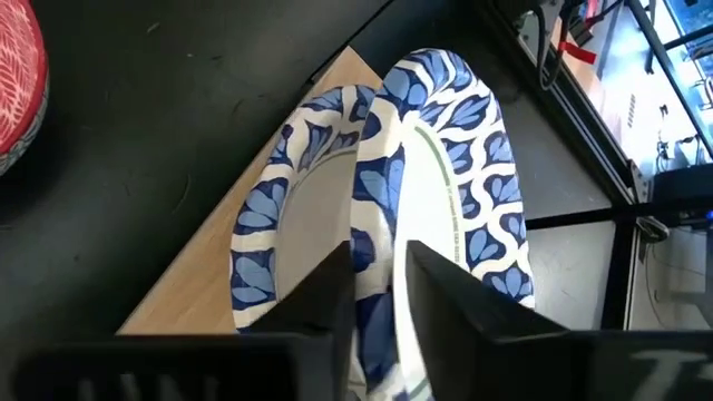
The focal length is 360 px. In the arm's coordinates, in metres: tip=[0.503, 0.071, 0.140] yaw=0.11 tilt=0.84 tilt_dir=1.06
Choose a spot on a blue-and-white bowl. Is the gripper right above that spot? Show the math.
Blue-and-white bowl: pixel (457, 191)
Going straight down, the gripper lands at: (252, 285)
Offset right in the image ≈ 0.062 m
Offset up in the image ≈ 0.040 m
Image right, in the arm's axes = (cos(yaw), sin(yaw)) = (cos(0.11), sin(0.11)) = (0.994, 0.110)
Image up, in the arm's axes = (-sin(yaw), cos(yaw)) = (-0.110, 0.994)
Move = offset right · image right + offset up · image up = 0.062 · (0.994, 0.110) + 0.040 · (-0.110, 0.994) = (0.057, 0.047) m
Goal = tip + move = (0.503, 0.071) + (0.057, 0.047) = (0.560, 0.118) m
Length of the move = √(0.057² + 0.047²) = 0.074 m
Lined up (within 0.02 m)? 0.074 ≥ 0.02, so no
